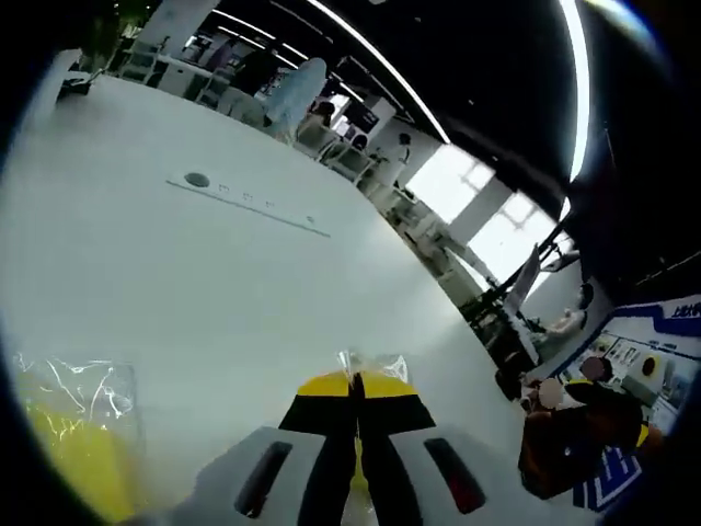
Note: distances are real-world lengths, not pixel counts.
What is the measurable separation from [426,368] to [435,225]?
4.77 meters

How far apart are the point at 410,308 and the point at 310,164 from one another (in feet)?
2.12

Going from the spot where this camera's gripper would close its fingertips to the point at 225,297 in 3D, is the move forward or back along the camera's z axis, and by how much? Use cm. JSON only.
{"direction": "forward", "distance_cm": 5.0}

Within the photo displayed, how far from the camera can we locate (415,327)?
377mm

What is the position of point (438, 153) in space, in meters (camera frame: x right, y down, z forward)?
(2.110, -2.747, 5.127)

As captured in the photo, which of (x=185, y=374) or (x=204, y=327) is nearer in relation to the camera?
(x=185, y=374)

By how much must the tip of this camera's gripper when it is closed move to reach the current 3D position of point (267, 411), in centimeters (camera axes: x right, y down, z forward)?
(-5.7, 5.1, 0.3)

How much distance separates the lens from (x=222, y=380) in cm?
12.2

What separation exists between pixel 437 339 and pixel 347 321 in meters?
0.22

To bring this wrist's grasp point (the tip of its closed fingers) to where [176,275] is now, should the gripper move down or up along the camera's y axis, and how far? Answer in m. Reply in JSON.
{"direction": "up", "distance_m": 0.040}

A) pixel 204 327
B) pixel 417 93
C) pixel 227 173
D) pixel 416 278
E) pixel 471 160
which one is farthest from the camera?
pixel 471 160

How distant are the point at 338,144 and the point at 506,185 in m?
3.76

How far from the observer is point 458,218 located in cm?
466.3

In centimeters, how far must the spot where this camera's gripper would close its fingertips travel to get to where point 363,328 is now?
15.8

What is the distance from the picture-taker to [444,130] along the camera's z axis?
185.09 inches

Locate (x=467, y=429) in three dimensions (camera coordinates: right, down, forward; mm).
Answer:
(162, 239, 242)

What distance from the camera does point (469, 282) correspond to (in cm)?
189.1

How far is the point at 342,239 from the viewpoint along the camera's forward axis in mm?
450

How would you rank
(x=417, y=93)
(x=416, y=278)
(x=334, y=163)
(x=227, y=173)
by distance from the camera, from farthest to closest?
(x=417, y=93), (x=334, y=163), (x=416, y=278), (x=227, y=173)

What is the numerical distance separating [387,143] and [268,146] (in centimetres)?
620.3

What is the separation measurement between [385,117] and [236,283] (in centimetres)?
687.9

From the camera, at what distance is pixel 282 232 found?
31.7cm

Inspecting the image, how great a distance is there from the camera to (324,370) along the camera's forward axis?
0.626 feet

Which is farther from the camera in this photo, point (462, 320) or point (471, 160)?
point (471, 160)

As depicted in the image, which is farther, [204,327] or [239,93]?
[239,93]

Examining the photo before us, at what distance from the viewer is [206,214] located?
228 mm

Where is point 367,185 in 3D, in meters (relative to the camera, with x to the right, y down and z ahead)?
(0.192, -1.193, 3.450)
